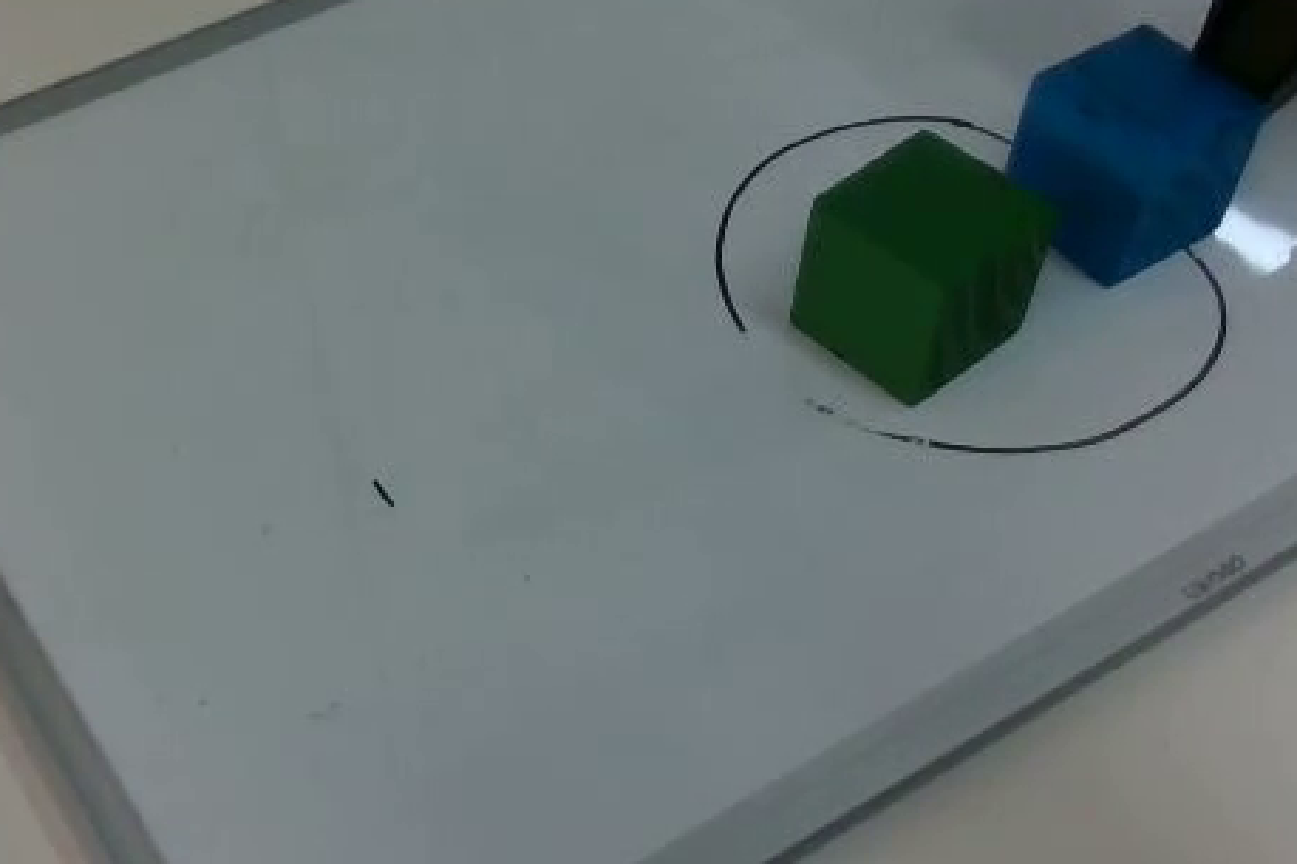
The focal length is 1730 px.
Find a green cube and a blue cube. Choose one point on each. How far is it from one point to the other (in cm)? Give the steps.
Green cube: at (921, 259), depth ≈ 48.3 cm
Blue cube: at (1136, 137), depth ≈ 50.8 cm
Offset across the image ≈ 7.9 cm
Depth offset = 50.8 - 48.3 = 2.5 cm
Straight-line distance = √(offset across the image² + depth offset²) = √(7.9² + 2.5²) = 8.3 cm
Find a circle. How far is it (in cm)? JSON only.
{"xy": [1100, 364], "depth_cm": 52.2}
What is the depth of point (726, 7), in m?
0.650
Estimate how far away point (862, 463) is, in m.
0.502
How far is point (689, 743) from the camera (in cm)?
44.6
